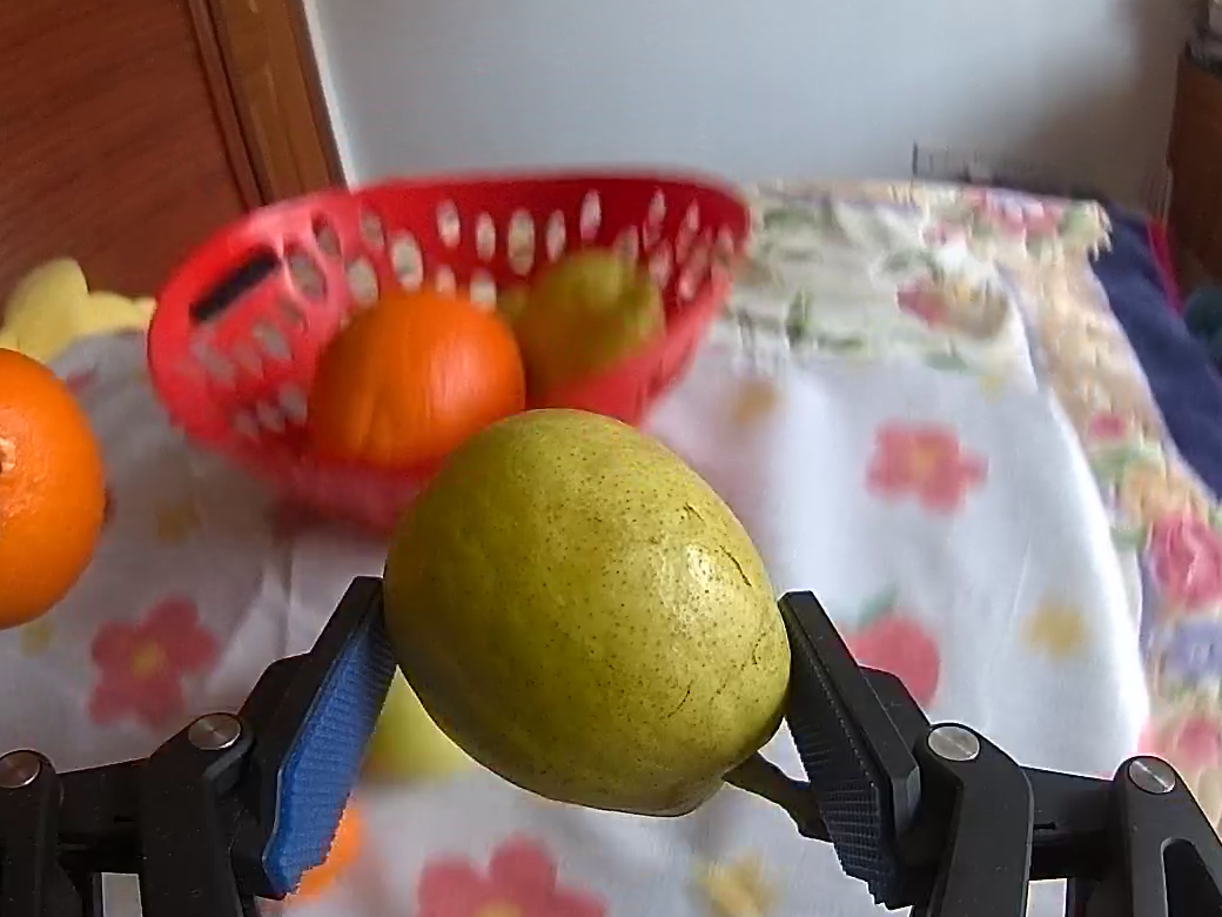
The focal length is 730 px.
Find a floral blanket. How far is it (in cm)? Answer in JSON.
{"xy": [918, 401], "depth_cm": 31.9}
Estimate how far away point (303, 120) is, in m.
2.05
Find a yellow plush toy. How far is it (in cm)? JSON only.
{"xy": [49, 310], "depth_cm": 60.8}
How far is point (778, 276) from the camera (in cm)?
97.0
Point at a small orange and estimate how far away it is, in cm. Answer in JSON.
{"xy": [415, 374], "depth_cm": 22.8}
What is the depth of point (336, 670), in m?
0.09
